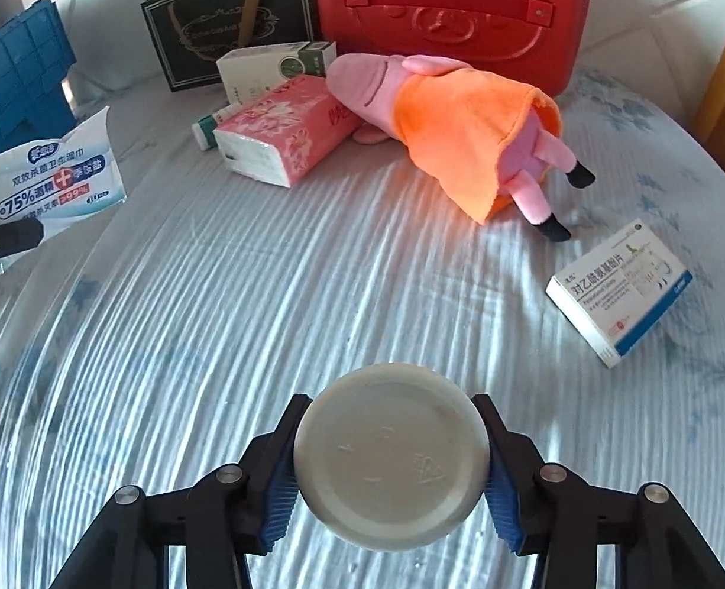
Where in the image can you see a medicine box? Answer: x=621, y=291
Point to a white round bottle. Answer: x=390, y=418
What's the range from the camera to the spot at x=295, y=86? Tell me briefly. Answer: Roughly 30.7 cm.
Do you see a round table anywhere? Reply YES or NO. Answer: YES
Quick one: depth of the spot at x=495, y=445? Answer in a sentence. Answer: The depth is 8.6 cm.
